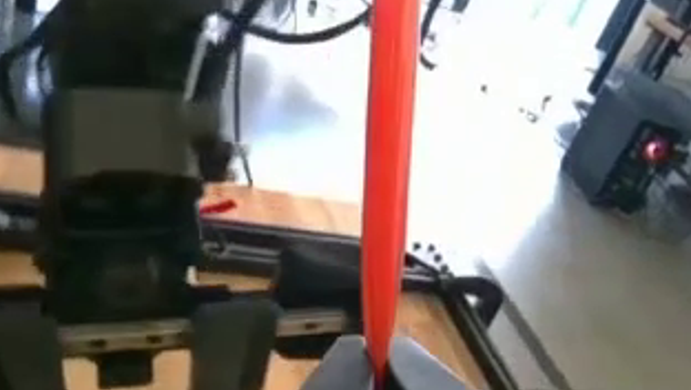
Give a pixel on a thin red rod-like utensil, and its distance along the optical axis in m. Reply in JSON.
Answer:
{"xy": [388, 169], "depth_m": 0.095}

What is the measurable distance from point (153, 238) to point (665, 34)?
13.216 ft

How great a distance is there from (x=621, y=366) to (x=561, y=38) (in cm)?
305.7

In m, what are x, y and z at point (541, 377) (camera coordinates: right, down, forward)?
(0.611, 0.572, 2.234)

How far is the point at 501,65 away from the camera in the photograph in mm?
4858

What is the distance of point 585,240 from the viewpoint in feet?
10.578

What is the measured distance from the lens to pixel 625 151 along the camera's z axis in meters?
3.501

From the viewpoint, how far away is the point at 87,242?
0.816 ft

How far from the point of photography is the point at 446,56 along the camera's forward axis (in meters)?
4.873

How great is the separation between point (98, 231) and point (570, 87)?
4.694 meters

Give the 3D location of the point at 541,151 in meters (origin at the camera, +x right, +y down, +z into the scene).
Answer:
(1.082, -0.233, 4.062)

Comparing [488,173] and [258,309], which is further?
[488,173]

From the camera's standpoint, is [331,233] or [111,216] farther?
[331,233]

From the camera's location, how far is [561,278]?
9.314ft

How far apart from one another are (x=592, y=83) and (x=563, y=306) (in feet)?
7.733

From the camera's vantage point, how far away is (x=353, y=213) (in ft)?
2.957

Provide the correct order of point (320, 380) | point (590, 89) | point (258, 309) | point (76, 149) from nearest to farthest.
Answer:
point (320, 380) < point (76, 149) < point (258, 309) < point (590, 89)

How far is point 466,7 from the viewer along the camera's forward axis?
16.372ft
